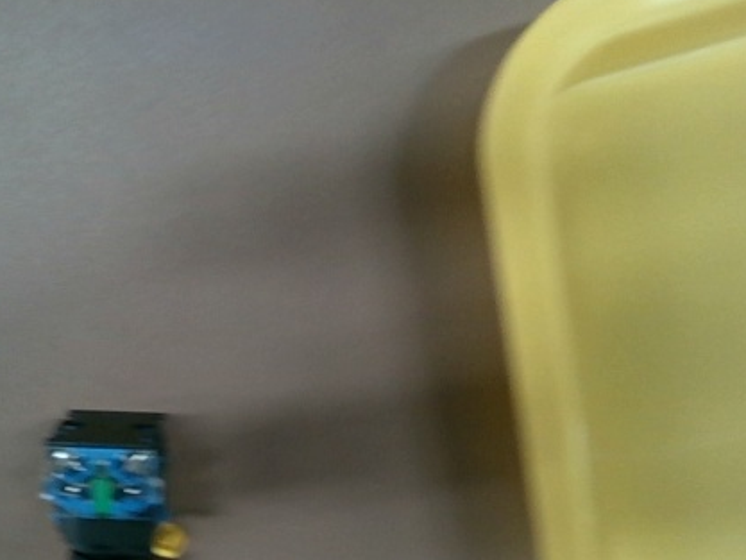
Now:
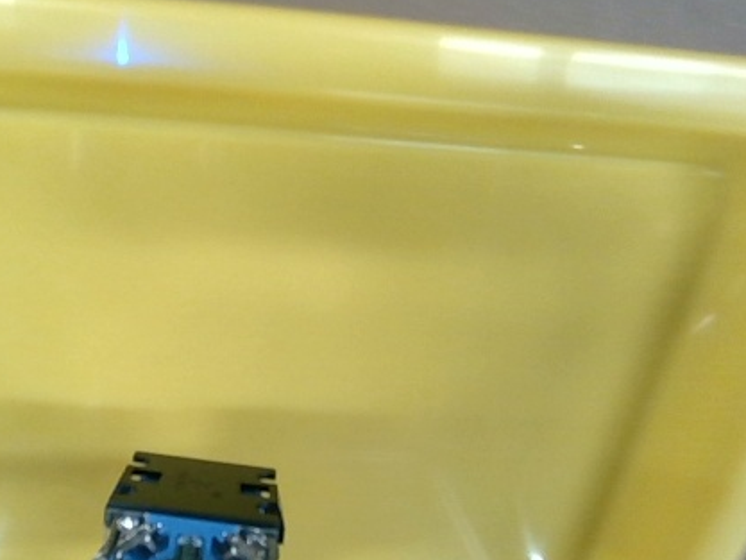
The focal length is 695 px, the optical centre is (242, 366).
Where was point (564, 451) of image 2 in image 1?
out of view
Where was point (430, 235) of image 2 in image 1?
out of view
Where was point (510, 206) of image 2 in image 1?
out of view
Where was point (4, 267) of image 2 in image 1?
out of view
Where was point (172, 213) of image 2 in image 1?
out of view
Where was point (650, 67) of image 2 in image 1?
out of view
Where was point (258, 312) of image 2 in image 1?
out of view
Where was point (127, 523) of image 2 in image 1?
moved
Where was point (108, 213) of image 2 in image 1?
out of view
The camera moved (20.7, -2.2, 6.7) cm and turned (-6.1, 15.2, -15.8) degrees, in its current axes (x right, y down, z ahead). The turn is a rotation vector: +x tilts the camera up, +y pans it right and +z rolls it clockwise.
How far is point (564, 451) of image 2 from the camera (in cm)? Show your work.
Match in image 1: out of view, so can't triangulate
Depth ≈ 21.0 cm
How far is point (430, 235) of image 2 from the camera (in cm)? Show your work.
Match in image 1: out of view, so can't triangulate
Depth ≈ 17.5 cm
